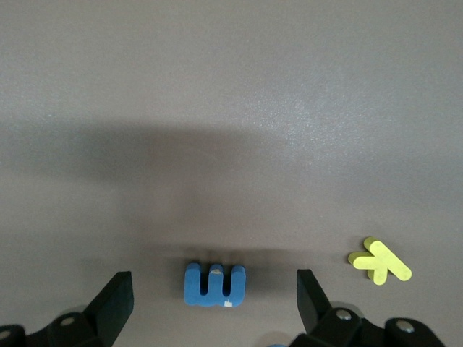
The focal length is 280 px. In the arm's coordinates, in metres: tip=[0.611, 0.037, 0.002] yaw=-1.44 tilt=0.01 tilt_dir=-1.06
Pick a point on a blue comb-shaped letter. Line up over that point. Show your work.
Blue comb-shaped letter: at (215, 296)
Spot straight below the gripper: (214, 274)
Error right in the image ~ 0.000 m
Error up in the image ~ -0.013 m
Image right, in the arm's axes = (cos(yaw), sin(yaw)) = (cos(-1.44), sin(-1.44)) = (0.130, -0.991)
Image up, in the arm's axes = (-sin(yaw), cos(yaw)) = (0.991, 0.130)
Move = error right * image right + error up * image up = 0.000 * (0.130, -0.991) + (-0.013) * (0.991, 0.130) = (-0.013, -0.002) m
New position = tip + move = (0.611, 0.037) + (-0.013, -0.002) = (0.598, 0.035) m
Distance to move = sqrt((-0.013)**2 + (-0.002)**2) = 0.013 m
Lined up before moving (within 0.02 m)? 0.013 < 0.02, so yes
